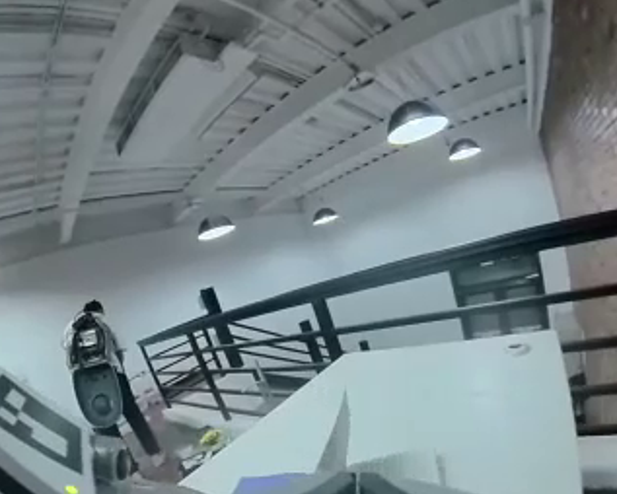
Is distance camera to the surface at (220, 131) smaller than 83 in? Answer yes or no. no
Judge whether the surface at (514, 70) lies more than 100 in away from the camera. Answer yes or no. yes
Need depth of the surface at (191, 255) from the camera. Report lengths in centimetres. 525.8 cm
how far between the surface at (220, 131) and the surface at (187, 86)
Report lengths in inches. 59.5 in
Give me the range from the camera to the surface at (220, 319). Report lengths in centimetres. 196.9 cm
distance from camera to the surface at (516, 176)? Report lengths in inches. 197.2 in
